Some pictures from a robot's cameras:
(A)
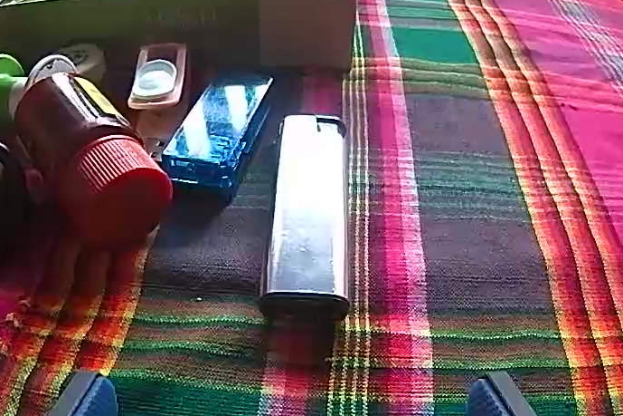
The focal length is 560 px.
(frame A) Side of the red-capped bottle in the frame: left.
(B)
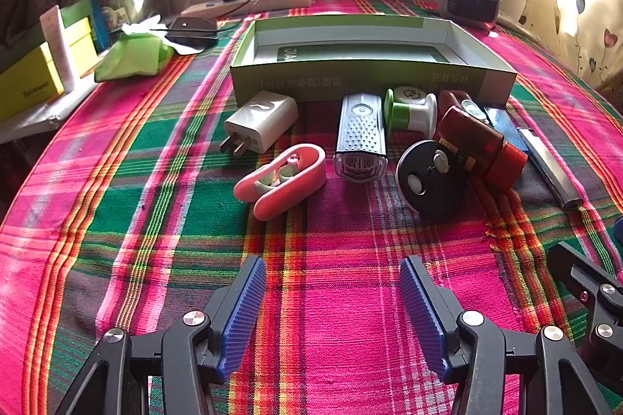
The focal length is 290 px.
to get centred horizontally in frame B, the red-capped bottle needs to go left.
